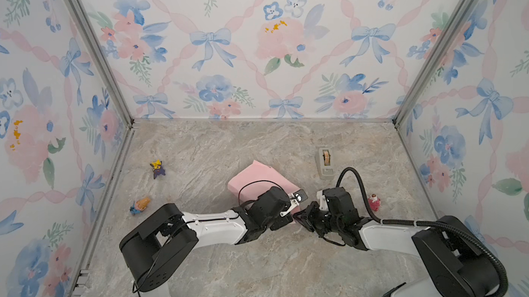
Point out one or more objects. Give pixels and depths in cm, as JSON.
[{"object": "purple yellow toy figure", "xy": [157, 169], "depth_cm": 104.4}, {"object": "orange blue toy figure", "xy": [140, 205], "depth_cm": 94.5}]
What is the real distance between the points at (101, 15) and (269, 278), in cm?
99.2
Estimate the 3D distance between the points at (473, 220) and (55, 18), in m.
1.380
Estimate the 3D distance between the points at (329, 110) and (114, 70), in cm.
90.9
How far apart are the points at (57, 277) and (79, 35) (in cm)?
75.7
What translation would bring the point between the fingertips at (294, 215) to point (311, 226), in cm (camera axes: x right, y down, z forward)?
3.7, 1.0, -9.3
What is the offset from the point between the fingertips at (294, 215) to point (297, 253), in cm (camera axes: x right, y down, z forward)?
0.0, 10.6, -5.7
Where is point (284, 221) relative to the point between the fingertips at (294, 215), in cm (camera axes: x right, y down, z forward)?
-4.9, -1.1, -12.4
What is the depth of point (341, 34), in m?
0.990
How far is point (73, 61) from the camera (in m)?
0.896
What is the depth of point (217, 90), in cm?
117.1
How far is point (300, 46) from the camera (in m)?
1.029
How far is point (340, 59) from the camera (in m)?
1.065
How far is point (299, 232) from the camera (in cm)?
92.1
